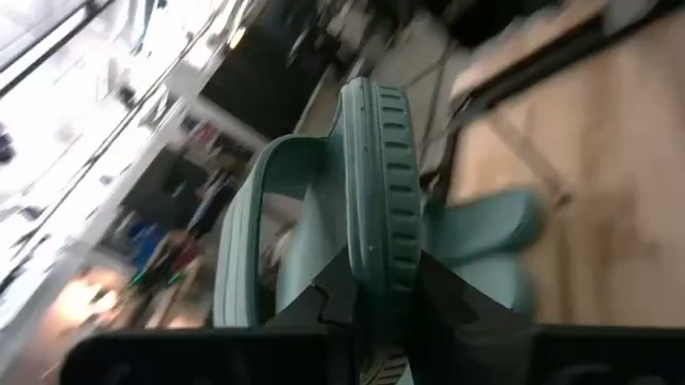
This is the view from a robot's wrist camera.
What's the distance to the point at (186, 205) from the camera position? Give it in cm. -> 287 cm
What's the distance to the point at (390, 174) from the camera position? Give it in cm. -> 9 cm
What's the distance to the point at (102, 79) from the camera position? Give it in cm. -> 345 cm
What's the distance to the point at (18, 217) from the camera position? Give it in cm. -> 308 cm
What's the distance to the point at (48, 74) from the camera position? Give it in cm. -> 327 cm
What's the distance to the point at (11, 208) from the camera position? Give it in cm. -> 307 cm
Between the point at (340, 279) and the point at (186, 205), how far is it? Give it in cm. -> 308 cm
